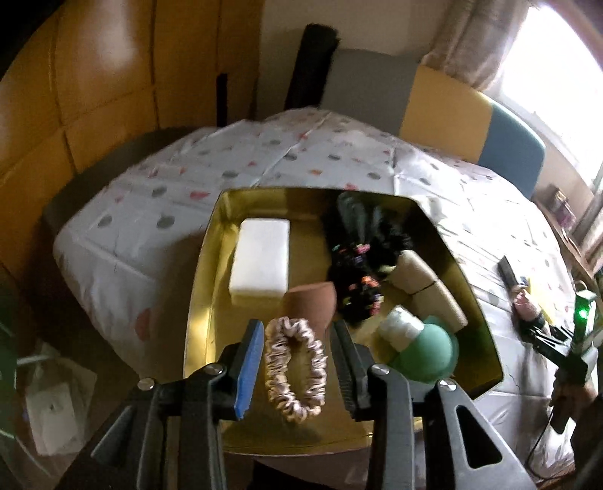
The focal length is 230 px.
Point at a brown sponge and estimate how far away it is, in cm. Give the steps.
Position in the image: (311, 299)
Edges: (286, 293), (334, 315)
Size in the image = sqrt((334 - 286)^2 + (315 - 293)^2) = 53 px
Real size ≈ 4.7 cm
Distance = focal length * real size / size in the image = 230 * 4.7 / 53 = 20.4 cm
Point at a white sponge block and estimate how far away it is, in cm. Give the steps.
Position in the image: (260, 260)
Edges: (233, 257), (288, 262)
Size in the image = sqrt((288 - 233)^2 + (262 - 257)^2) = 55 px
Real size ≈ 5.9 cm
Distance = focal length * real size / size in the image = 230 * 5.9 / 55 = 24.7 cm
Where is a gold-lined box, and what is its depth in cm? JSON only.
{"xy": [211, 271], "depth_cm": 23.1}
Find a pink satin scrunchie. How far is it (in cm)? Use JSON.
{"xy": [296, 369], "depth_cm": 18.0}
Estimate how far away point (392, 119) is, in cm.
78.6
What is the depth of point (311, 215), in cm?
31.6
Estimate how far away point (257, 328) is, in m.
0.109
